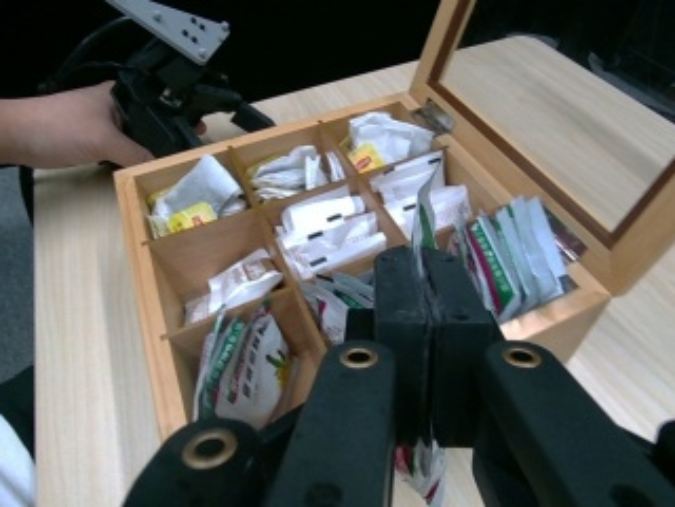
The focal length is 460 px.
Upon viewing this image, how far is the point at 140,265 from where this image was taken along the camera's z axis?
268 millimetres

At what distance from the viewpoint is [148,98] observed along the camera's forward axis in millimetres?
358

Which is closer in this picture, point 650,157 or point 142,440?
point 650,157

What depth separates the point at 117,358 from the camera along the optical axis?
0.315m

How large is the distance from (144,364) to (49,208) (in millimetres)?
198

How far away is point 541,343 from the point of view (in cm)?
23.6

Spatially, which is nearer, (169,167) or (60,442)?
(60,442)

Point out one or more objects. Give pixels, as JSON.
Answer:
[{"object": "single tea packet", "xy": [425, 227]}]

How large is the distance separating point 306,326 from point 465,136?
0.179 m

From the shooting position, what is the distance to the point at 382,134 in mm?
339

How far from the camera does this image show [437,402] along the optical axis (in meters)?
0.080

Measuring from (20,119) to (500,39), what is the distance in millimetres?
358

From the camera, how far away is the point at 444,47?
13.26 inches

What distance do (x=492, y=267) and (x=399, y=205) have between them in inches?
3.33

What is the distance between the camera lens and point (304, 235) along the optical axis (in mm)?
289

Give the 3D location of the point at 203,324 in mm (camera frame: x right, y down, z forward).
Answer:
(-67, 36, 239)

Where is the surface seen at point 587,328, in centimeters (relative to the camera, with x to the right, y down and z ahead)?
(14.4, 4.3, 25.3)

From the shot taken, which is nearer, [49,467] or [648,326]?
[49,467]
